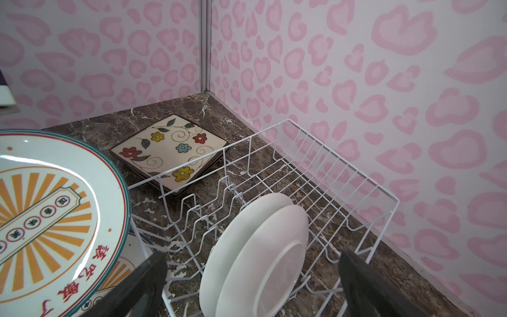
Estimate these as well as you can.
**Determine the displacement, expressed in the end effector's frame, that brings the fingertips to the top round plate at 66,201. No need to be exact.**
Measured from the fingertips in the gripper frame, the top round plate at 66,201 lies 22 cm to the left, 5 cm down and 10 cm forward.

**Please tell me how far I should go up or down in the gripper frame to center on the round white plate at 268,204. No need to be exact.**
The up/down move of the end effector in its own frame that lines it up with the round white plate at 268,204 is 7 cm down.

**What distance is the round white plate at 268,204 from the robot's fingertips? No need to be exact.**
About 15 cm from the round white plate at 268,204.

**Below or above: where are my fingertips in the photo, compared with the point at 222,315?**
In the photo, the fingertips are above the point at 222,315.

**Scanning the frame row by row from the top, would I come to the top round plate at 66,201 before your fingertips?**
Yes.

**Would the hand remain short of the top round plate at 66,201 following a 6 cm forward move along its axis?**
yes

